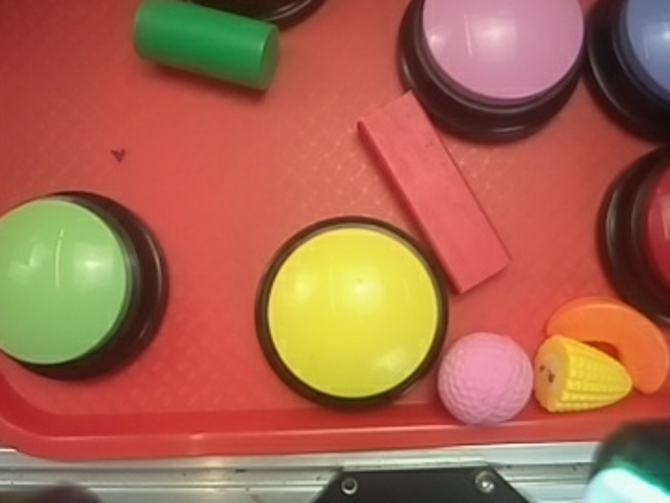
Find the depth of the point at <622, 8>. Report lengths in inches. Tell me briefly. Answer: Maybe 10.9 inches.
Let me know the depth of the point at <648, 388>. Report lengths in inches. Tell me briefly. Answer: Close to 10.4 inches.
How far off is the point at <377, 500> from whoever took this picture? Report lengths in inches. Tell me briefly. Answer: Approximately 10.5 inches.
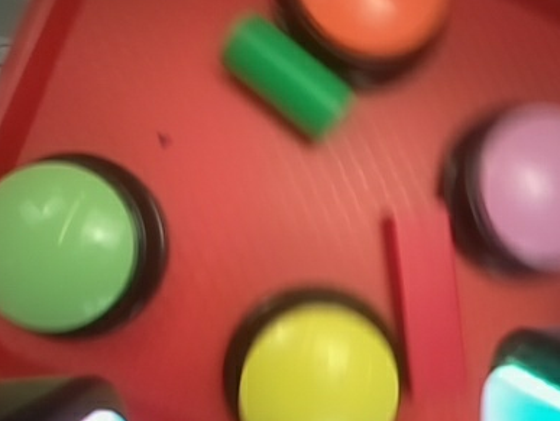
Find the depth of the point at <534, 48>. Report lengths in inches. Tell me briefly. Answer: Maybe 10.0 inches.
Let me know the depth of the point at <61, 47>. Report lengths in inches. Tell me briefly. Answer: Close to 9.4 inches.
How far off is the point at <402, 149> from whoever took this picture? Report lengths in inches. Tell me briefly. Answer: Approximately 9.6 inches.
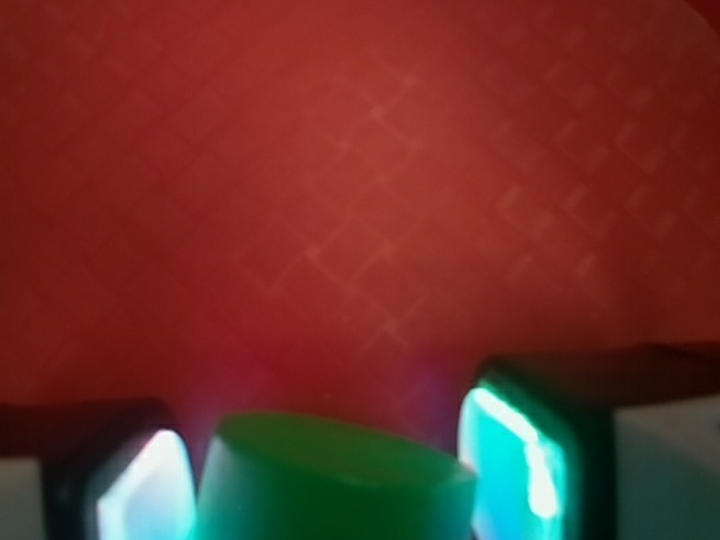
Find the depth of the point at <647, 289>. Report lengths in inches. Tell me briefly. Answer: Maybe 3.0 inches.
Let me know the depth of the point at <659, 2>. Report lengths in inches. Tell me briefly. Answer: Close to 3.3 inches.
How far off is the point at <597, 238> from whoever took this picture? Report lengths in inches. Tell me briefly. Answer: Approximately 3.0 inches.
